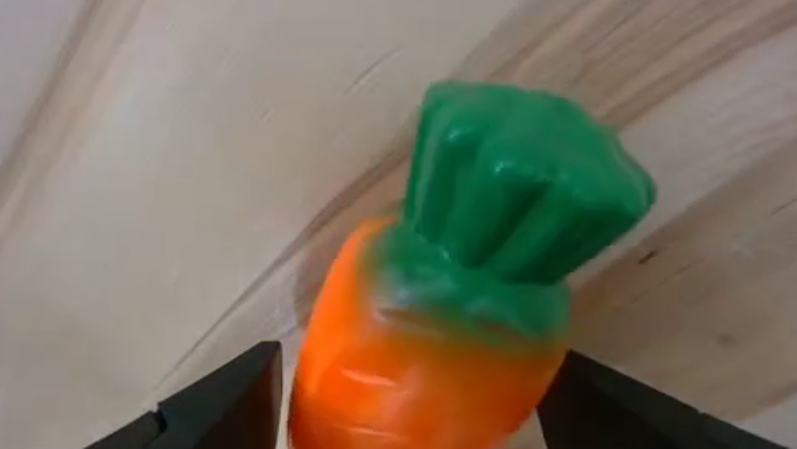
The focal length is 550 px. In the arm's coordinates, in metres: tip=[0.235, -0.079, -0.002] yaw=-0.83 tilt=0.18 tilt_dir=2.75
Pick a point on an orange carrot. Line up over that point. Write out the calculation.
Orange carrot: pixel (422, 384)
Spot straight below the gripper: (410, 365)
Gap right in the picture: about 0.004 m
Gap up in the picture: about 0.011 m, ignoring height (the point only appears below the landing spot because of the viewpoint)
Picture right, in the arm's axes = (cos(yaw), sin(yaw)) = (cos(-0.83), sin(-0.83)) = (0.675, -0.738)
Picture up, in the arm's axes = (-sin(yaw), cos(yaw)) = (0.738, 0.675)
Move = gap right * picture right + gap up * picture up = 0.004 * (0.675, -0.738) + 0.011 * (0.738, 0.675) = (0.011, 0.004) m
Goal = tip + move = (0.235, -0.079) + (0.011, 0.004) = (0.246, -0.075) m
Distance to move = sqrt(0.011^2 + 0.004^2) = 0.012 m
Lined up to begin with (within 0.02 m)? 0.012 < 0.02, so yes
